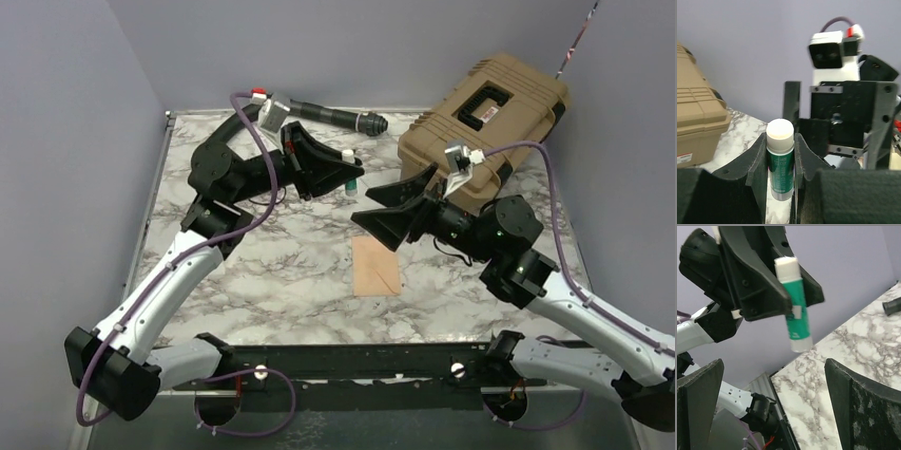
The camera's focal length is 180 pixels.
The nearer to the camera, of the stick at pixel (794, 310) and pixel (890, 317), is the stick at pixel (794, 310).
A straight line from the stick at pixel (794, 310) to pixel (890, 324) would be 64.0 centimetres long.
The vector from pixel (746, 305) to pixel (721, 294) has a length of 11.7 centimetres.
